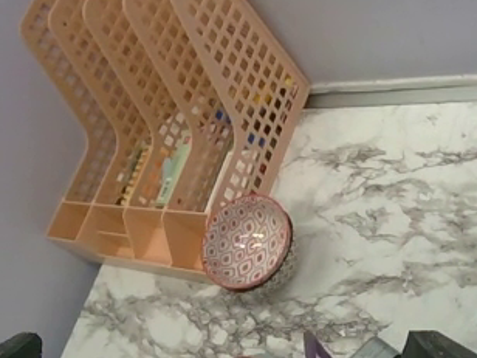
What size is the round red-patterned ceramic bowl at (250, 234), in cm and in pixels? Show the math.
True size ≈ 11.7 cm
Opposite edges: (237, 289), (256, 194)
Size in the image = √((256 − 237)² + (289 − 194)²) = 97 px
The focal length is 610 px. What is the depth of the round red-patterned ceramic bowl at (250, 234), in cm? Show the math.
Distance from the camera = focal length × true size ÷ size in the image = 610 × 11.7 ÷ 97 = 73.6 cm
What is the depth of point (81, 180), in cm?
96.5
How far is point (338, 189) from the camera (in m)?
0.768
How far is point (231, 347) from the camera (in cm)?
75.7
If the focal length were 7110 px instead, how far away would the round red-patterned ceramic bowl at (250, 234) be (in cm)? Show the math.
Distance from the camera = focal length × true size ÷ size in the image = 7110 × 11.7 ÷ 97 = 857.6 cm
